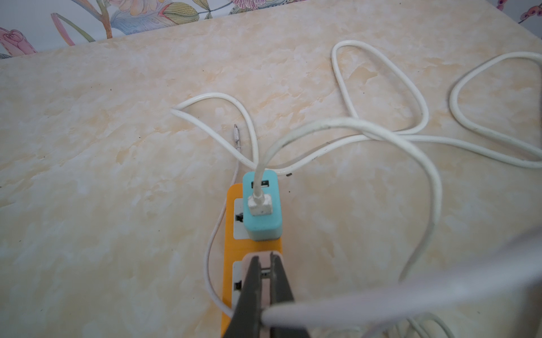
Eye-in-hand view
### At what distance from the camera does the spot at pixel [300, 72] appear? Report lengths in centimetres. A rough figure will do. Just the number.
29

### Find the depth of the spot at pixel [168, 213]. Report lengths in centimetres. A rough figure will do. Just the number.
20

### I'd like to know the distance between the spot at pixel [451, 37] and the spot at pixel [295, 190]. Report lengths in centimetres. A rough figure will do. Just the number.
37

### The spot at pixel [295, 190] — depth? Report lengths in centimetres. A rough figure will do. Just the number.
21

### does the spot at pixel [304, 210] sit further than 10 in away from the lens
no

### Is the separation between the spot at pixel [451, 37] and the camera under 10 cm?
no

